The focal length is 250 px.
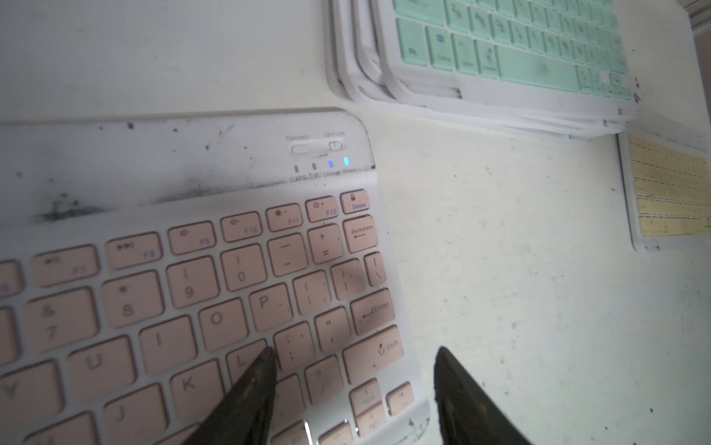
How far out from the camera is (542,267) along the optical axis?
0.167 meters

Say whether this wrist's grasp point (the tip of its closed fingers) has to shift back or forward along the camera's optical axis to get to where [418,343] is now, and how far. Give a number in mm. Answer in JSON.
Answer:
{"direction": "forward", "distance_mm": 27}

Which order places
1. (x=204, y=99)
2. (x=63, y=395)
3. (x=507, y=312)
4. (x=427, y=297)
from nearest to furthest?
(x=63, y=395) < (x=204, y=99) < (x=427, y=297) < (x=507, y=312)

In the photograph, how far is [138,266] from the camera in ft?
0.241

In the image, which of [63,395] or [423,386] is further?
[423,386]

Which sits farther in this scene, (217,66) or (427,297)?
(427,297)

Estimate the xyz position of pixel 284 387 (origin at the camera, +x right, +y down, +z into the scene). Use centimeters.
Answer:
(-2.4, 5.4, 8.5)

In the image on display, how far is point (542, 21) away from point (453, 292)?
0.164 meters

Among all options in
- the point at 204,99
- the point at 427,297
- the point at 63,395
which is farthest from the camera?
the point at 427,297

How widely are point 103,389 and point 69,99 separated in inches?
3.24

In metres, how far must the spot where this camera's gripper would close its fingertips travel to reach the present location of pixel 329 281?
0.029

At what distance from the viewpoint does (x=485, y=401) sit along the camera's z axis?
0.069m

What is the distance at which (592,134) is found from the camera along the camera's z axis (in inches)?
7.62

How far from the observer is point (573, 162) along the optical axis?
0.638ft

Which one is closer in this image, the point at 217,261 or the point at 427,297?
the point at 217,261

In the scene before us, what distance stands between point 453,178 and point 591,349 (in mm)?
161

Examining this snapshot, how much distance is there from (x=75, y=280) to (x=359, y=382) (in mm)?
94

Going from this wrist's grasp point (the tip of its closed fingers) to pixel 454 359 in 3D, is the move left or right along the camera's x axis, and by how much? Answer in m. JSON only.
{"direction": "right", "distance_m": 0.034}

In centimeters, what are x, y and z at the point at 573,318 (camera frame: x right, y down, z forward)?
(15.4, 6.5, 17.4)

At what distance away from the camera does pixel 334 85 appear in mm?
117

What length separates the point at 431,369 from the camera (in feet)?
0.402

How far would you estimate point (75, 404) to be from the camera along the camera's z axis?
0.064 meters

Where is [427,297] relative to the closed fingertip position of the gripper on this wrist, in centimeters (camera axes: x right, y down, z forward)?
(3.7, -1.3, 3.2)

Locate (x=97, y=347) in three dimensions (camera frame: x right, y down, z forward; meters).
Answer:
(-0.069, 0.032, 0.067)

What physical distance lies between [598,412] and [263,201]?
258mm

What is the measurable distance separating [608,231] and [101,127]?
0.317 meters

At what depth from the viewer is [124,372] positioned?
0.225 ft
